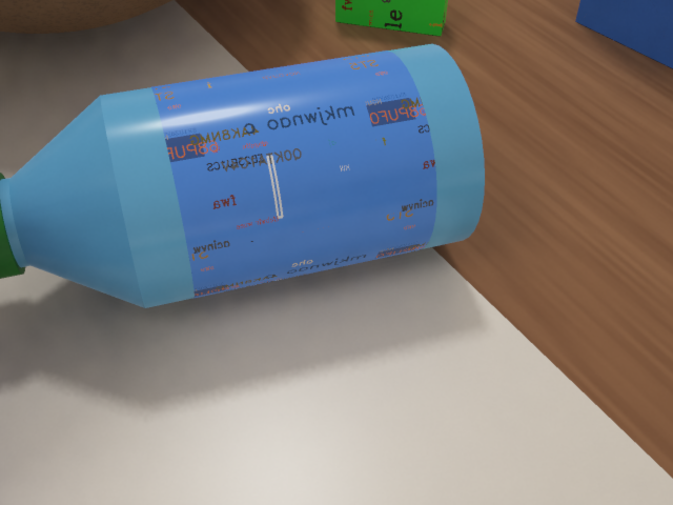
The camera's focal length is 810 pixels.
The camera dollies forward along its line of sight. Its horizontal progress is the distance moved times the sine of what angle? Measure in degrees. ~45°
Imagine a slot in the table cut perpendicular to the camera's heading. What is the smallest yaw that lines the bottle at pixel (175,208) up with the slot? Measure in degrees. ~17°
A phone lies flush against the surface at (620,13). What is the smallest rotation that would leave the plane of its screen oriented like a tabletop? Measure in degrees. ~90°
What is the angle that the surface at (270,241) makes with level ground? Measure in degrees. ~85°
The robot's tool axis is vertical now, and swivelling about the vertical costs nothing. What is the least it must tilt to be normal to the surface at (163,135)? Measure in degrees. ~19°
